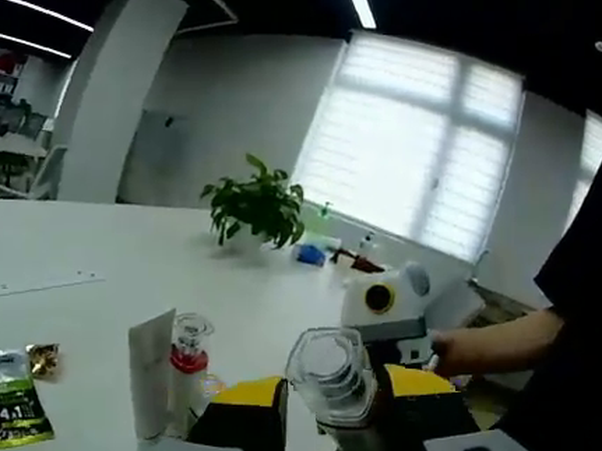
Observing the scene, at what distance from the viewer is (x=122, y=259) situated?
0.687 meters

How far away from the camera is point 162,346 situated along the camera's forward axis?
231mm

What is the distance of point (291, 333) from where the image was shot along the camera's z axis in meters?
0.651

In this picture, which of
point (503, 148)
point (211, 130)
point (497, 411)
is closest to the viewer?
point (497, 411)

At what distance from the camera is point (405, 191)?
2.340 m

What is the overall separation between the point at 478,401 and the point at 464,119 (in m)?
2.347

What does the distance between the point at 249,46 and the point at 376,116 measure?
69.72 inches

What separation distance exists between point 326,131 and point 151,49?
6.903 ft

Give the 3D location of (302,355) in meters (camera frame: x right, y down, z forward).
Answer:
(0.000, 0.048, 0.103)

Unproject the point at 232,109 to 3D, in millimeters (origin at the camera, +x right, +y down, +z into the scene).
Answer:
(-750, -1247, 2963)

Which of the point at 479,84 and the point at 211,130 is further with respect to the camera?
the point at 211,130

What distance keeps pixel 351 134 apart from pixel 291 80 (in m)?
0.884

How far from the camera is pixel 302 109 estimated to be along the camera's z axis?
105.55 inches

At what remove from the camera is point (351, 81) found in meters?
2.535

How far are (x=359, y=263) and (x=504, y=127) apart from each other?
1.842m

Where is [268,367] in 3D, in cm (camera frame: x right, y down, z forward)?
(-6.2, 25.8, 49.3)

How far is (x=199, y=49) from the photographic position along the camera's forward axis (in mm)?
3255

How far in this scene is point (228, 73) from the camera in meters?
3.024

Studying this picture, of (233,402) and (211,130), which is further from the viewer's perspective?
(211,130)

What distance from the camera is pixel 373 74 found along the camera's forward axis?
8.057 feet

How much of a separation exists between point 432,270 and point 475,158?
1.011 metres

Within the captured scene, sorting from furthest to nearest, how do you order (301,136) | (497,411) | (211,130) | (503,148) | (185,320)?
(211,130) > (301,136) > (503,148) > (497,411) > (185,320)
